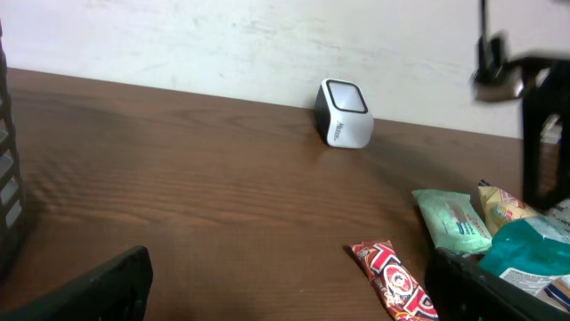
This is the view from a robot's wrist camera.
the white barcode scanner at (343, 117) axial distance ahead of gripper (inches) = 16
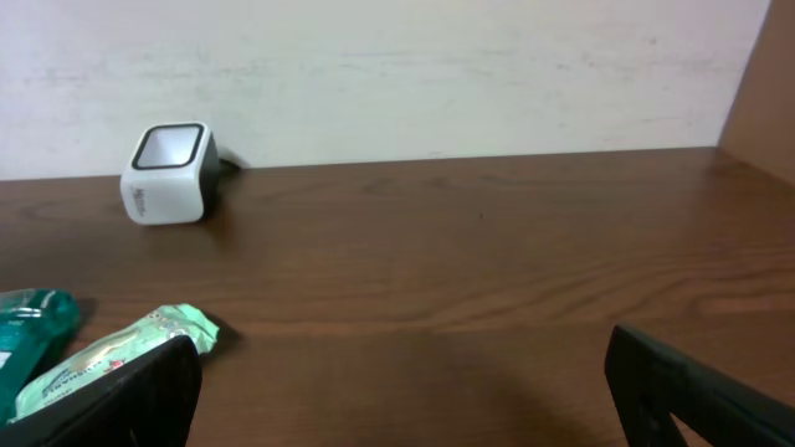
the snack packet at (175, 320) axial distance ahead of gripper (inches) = 6
